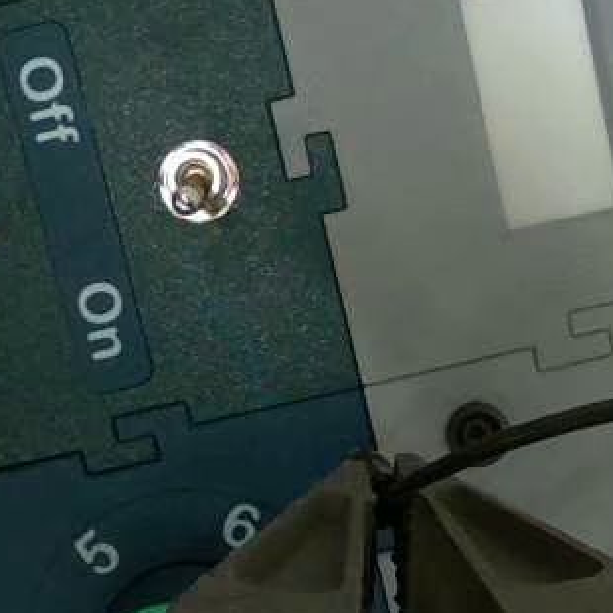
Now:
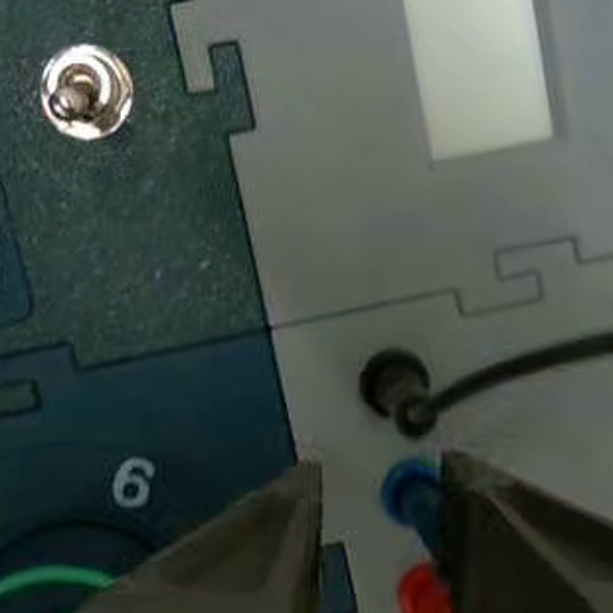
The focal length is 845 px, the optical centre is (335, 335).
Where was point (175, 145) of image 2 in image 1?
[276, 225]
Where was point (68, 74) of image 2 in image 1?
[184, 168]
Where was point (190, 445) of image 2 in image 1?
[292, 492]
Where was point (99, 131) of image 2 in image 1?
[210, 215]
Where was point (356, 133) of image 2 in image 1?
[438, 208]
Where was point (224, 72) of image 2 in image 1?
[318, 159]
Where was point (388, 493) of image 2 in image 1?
hidden
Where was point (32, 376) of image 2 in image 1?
[153, 431]
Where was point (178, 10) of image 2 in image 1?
[278, 107]
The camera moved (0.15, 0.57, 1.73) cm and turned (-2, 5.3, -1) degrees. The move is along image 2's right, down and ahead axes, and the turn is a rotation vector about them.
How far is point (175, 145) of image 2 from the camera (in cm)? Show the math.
In image 1: (276, 225)
Lens distortion: small
Corrected for the turn = (276, 225) rotated by (2, -5.3, 1) degrees = (198, 192)
Shift in y = 192 − 145 = 47 px
Pixels from centre = 192 − 335 = -143 px
Depth = (focal length × move down − pixels from centre × move ahead) ÷ shift = (845 × 0.57 − (-143) × 1.73) ÷ 47 = (481.65 − (-247.39)) ÷ 47 = 729.04 ÷ 47 = 15.5 cm
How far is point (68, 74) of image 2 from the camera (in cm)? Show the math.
In image 1: (184, 168)
Lens distortion: small
Corrected for the turn = (184, 168) rotated by (2, -5.3, 1) degrees = (104, 130)
Shift in y = 130 − 74 = 56 px
Pixels from centre = 130 − 335 = -205 px
Depth = (focal length × move down − pixels from centre × move ahead) ÷ shift = (845 × 0.57 − (-205) × 1.73) ÷ 56 = (481.65 − (-354.65)) ÷ 56 = 836.3 ÷ 56 = 14.9 cm
